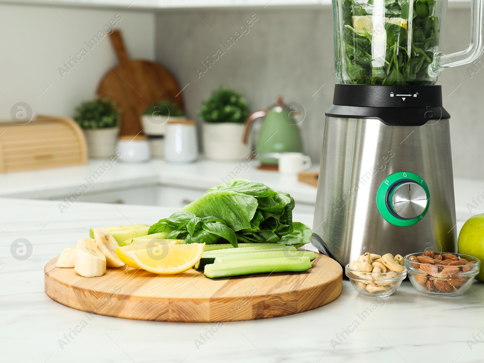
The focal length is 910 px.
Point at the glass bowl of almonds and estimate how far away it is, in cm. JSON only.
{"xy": [441, 272], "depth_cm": 90.2}
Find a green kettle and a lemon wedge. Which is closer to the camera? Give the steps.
Green kettle: at (275, 133), depth ≈ 224.8 cm
Lemon wedge: at (162, 256), depth ≈ 91.2 cm
Depths: 91.2 < 224.8
Answer: lemon wedge
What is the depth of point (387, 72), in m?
0.957
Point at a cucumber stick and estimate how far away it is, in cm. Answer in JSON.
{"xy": [256, 266], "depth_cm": 90.9}
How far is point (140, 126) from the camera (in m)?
2.583
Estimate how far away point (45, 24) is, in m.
2.317
